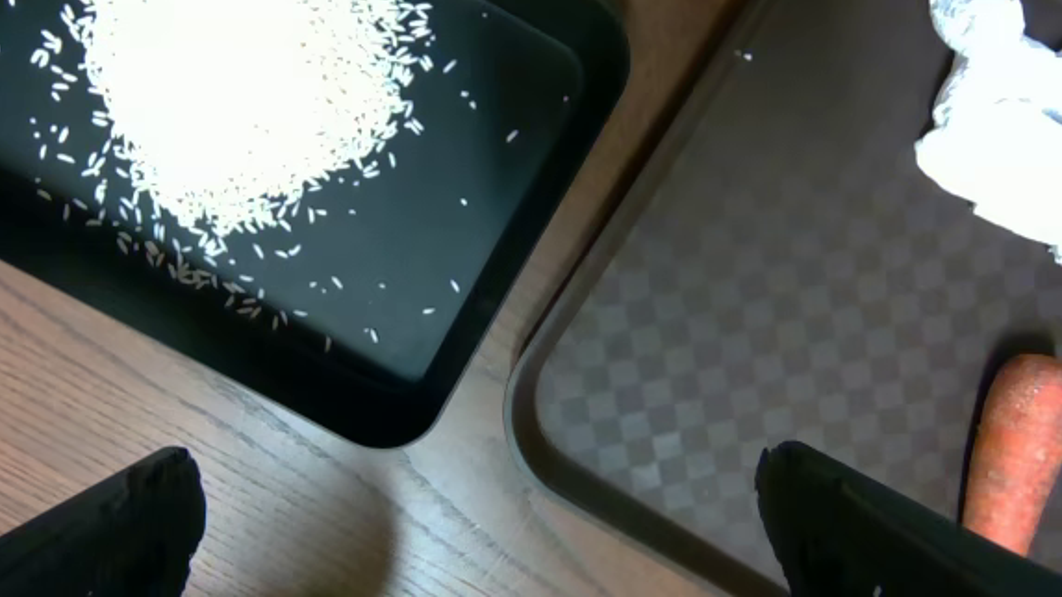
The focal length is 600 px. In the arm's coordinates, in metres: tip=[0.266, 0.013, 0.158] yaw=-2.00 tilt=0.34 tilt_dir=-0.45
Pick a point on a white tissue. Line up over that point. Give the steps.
White tissue: at (992, 151)
Going straight down, the gripper lands at: (470, 298)
Gap right in the picture ≈ 0.213 m
Gap up in the picture ≈ 0.066 m
Picture right, in the arm's axes = (cos(yaw), sin(yaw)) = (cos(-2.00), sin(-2.00)) = (-0.416, -0.909)
Picture up, in the arm's axes = (-sin(yaw), cos(yaw)) = (0.909, -0.416)
Move = gap right × picture right + gap up × picture up = 0.213 × (-0.416, -0.909) + 0.066 × (0.909, -0.416) = (-0.029, -0.221) m
New position = tip + move = (0.266, 0.013) + (-0.029, -0.221) = (0.237, -0.208) m
Length of the move = √((-0.029)² + (-0.221)²) = 0.223 m
Lined up to begin with (within 0.02 m)? 0.223 ≥ 0.02, so no
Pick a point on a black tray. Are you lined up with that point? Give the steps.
Black tray: at (531, 34)
Going straight down, the gripper lands at: (470, 298)
Gap right in the picture ≈ 0.024 m
Gap up in the picture ≈ 0.110 m
Picture right, in the arm's axes = (cos(yaw), sin(yaw)) = (cos(-2.00), sin(-2.00)) = (-0.416, -0.909)
Picture up, in the arm's axes = (-sin(yaw), cos(yaw)) = (0.909, -0.416)
Move = gap right × picture right + gap up × picture up = 0.024 × (-0.416, -0.909) + 0.110 × (0.909, -0.416) = (0.090, -0.068) m
New position = tip + move = (0.266, 0.013) + (0.090, -0.068) = (0.356, -0.055) m
Length of the move = √(0.090² + (-0.068)²) = 0.113 m
Lined up (within 0.02 m)? 0.113 ≥ 0.02, so no
